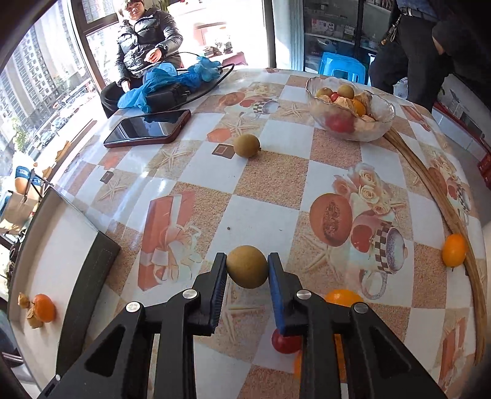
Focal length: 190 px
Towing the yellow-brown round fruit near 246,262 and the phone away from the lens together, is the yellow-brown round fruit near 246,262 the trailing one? yes
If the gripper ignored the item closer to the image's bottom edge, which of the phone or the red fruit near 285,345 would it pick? the phone
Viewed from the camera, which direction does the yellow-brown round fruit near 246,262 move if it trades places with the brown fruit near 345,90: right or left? right
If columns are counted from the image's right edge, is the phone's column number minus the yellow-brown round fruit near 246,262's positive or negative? positive
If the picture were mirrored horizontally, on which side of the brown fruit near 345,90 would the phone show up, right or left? right
